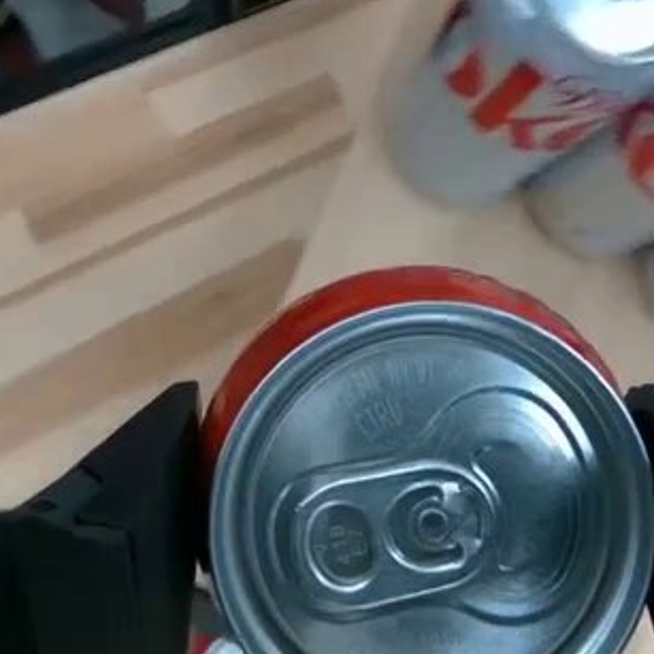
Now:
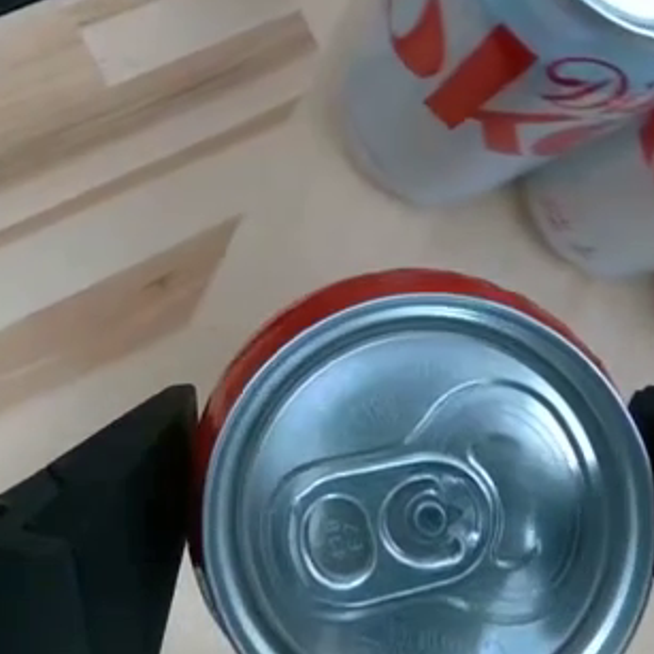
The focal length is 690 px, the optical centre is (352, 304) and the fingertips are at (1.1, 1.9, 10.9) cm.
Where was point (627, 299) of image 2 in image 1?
[614, 273]
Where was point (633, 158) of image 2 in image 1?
[611, 151]
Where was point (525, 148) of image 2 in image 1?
[538, 143]
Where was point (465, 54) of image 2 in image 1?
[498, 79]
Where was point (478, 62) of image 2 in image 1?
[507, 84]
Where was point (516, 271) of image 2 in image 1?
[529, 257]
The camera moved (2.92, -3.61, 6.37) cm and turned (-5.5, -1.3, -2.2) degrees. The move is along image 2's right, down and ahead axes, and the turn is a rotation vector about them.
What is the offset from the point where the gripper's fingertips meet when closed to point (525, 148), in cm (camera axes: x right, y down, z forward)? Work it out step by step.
In image 1: (538, 143)
Lens distortion: small
Without the rotation = (538, 143) rotated by (5.5, 1.3, 2.2) degrees = (568, 78)
Parallax in y = 78 - 148 = -70 px
Pixels from centre = 78 - 304 = -226 px
Depth = (focal length × move down - pixels from centre × move ahead) / parallax = (690 × (-3.61) - (-226) × 6.37) / (-70) = (-2490.9 - (-1439.62)) / (-70) = -1051.28 / (-70) = 15.0 cm
Right of the camera = (x - centre x) × depth / focal length = (525 - 352) × 15.0 / 690 = 3.8 cm
Down from the camera = (y - centre y) × depth / focal length = (148 - 304) × 15.0 / 690 = -3.4 cm
From the fingertips = (right, down, depth) - fingertips = (3.8, -3.4, 15.0) - (1.1, 1.9, 10.9) = (2.7, -5.3, 4.1) cm
Between the fingers? no
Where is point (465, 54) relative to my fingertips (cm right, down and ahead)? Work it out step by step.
In image 1: (498, 79)
Lens distortion: small
Without the rotation = (498, 79) rotated by (5.5, 1.3, 2.2) degrees = (530, 8)
Parallax in x = 530 - 465 = 65 px
Pixels from centre = 530 - 352 = 178 px
Depth = (focal length × move right - pixels from centre × move ahead) / parallax = (690 × 2.92 - 178 × 6.37) / 65 = (2014.8 - 1133.86) / 65 = 880.94 / 65 = 13.6 cm
Right of the camera = (x - centre x) × depth / focal length = (465 - 352) × 13.6 / 690 = 2.2 cm
Down from the camera = (y - centre y) × depth / focal length = (54 - 304) × 13.6 / 690 = -4.9 cm
From the fingertips = (right, down, depth) - fingertips = (2.2, -4.9, 13.6) - (1.1, 1.9, 10.9) = (1.1, -6.8, 2.7) cm
Between the fingers? no
